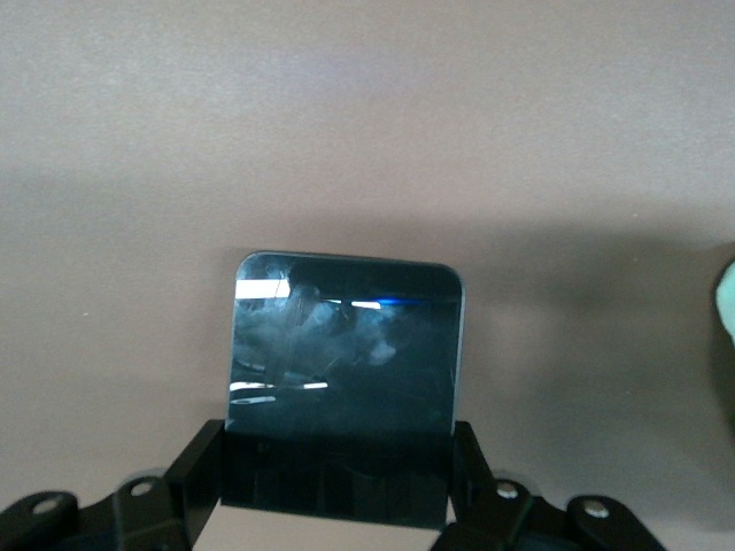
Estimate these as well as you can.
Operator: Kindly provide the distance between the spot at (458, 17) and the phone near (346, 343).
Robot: 11.2 centimetres
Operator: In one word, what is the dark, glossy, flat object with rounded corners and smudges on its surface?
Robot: Phone
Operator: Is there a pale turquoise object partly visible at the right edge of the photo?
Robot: Yes, there is.
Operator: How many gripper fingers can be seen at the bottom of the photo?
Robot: Two fingers
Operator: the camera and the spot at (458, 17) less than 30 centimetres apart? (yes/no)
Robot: Yes
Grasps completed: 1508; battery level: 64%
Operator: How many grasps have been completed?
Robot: 1508 grasps have been completed.
